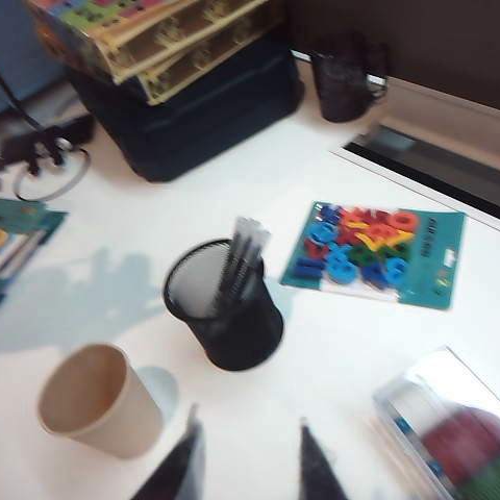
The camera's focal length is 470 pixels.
Q1. Gripper needs to go left or right to reach the paper cup @ (96, 403)? Tell me briefly.
A1. The paper cup @ (96, 403) is positioned to the gripper's left.

Q2. For the next grasp on the pen container @ (240, 333), shift left or shift right? Use a full sentence.
A2. Compared with the jaws, the pen container @ (240, 333) is off to the left.

Q3. Along the approach vector, what's the offset from the TCP to the paper cup @ (96, 403) (cm)? Use a full sentence.
A3. Ignoring sideways offset, the paper cup @ (96, 403) is ahead of the fingertips along the tool axis by 21.9 cm.

